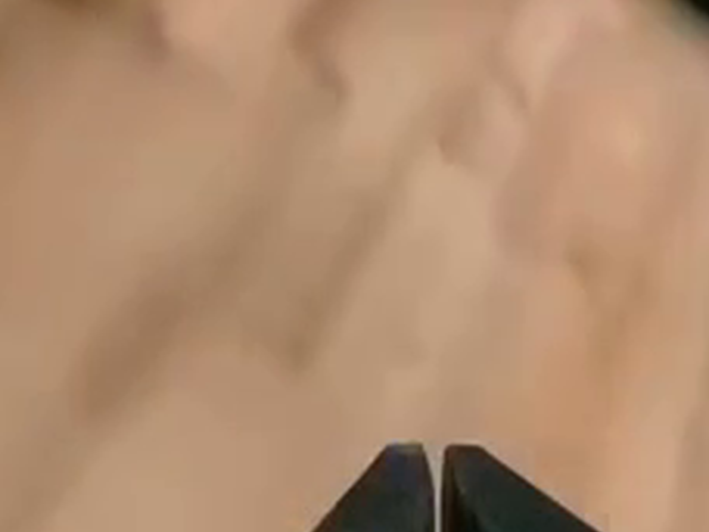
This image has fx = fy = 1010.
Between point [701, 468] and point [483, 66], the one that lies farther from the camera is point [483, 66].
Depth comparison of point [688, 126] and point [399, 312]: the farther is point [688, 126].
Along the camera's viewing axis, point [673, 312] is 0.526 m out.
